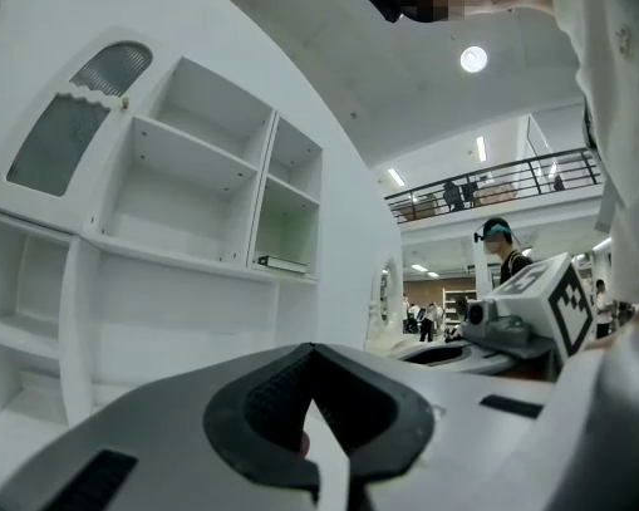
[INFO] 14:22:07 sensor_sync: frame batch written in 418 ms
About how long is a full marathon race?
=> About 42 kilometres
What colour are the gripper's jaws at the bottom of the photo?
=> Black
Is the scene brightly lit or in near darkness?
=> Brightly lit
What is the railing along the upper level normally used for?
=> It keeps people from falling off the edge.
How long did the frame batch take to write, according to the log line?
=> The frame batch took 418 ms to write.
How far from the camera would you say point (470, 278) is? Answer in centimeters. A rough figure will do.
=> 566
